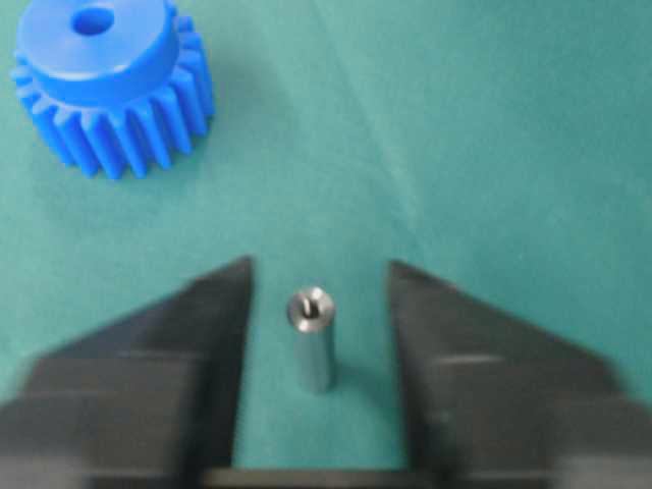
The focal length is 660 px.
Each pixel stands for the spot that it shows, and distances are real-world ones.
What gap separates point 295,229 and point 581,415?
15.1 centimetres

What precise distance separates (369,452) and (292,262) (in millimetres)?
66

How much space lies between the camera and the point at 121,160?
233 millimetres

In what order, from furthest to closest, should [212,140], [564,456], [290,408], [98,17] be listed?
[212,140], [98,17], [290,408], [564,456]

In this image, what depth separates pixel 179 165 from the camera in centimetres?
23.8

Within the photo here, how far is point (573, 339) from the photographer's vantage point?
0.668ft

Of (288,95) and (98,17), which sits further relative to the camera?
(288,95)

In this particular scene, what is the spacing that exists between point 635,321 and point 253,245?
0.124 metres

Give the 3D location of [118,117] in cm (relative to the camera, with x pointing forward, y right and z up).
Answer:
(21.3, -6.5, 4.4)

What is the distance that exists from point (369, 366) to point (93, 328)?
8.7 cm

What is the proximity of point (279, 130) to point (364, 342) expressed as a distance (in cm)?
8.8

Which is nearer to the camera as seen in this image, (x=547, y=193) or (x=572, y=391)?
(x=572, y=391)

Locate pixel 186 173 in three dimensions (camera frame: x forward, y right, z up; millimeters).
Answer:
(237, -48, 29)

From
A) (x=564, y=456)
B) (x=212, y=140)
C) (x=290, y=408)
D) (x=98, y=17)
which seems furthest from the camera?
(x=212, y=140)

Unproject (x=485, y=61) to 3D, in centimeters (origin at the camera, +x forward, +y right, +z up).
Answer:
(25.9, 6.4, 7.5)

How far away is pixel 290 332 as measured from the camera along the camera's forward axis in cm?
20.7

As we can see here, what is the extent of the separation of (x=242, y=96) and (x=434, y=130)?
0.242 feet

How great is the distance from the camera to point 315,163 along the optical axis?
0.779ft

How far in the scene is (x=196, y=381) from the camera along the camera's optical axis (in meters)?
0.102

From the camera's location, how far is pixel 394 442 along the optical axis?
19.0cm

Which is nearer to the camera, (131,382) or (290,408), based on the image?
(131,382)

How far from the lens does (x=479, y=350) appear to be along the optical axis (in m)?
0.099

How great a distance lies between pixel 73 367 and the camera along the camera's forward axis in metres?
0.092
